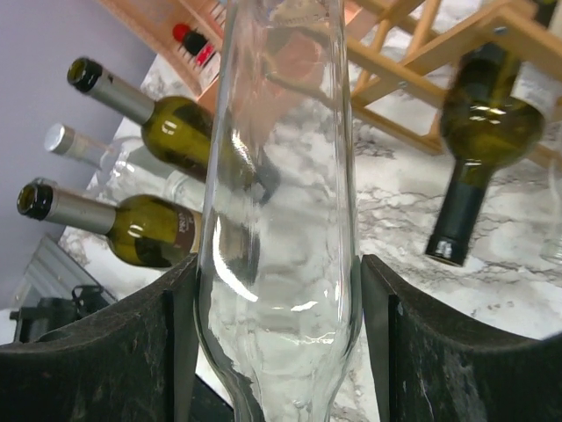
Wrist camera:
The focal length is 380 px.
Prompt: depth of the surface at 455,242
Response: Around 0.260 m.

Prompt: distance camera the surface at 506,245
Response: Around 0.384 m.

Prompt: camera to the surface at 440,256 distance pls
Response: Around 0.264 m.

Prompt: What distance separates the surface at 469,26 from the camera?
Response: Around 0.232 m.

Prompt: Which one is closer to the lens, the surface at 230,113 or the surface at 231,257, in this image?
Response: The surface at 231,257.

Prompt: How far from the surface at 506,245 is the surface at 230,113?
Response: Around 0.352 m.

